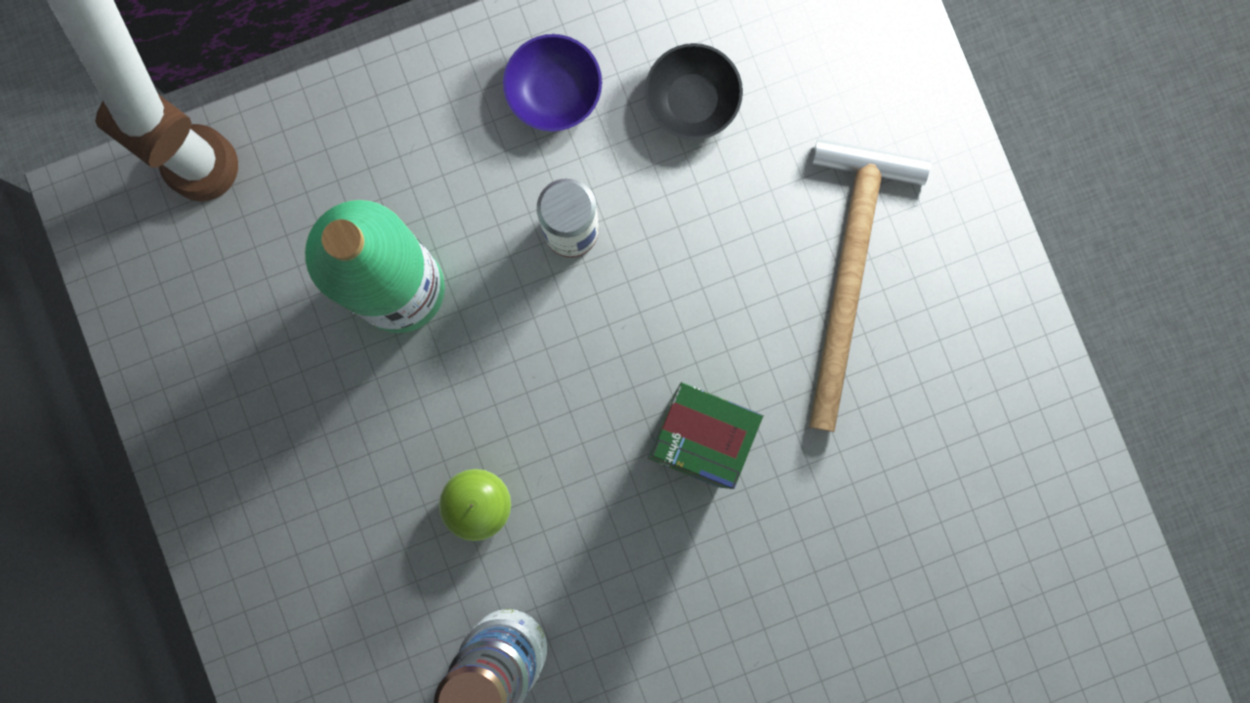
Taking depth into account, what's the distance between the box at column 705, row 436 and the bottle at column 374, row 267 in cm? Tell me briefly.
About 30 cm, straight-line.

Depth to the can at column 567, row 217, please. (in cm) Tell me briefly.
138 cm, roughly.

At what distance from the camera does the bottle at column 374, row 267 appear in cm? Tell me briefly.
124 cm or so.

